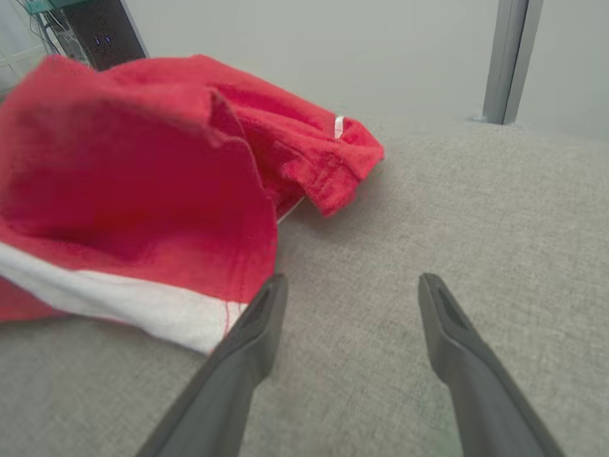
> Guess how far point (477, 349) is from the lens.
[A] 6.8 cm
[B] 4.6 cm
A
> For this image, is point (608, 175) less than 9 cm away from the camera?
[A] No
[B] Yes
A
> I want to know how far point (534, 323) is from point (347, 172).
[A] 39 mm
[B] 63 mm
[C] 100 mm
C
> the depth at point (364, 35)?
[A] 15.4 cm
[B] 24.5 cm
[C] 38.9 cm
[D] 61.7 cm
D
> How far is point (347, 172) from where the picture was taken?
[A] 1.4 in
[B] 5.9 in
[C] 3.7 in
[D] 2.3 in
B
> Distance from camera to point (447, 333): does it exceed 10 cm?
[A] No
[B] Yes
A
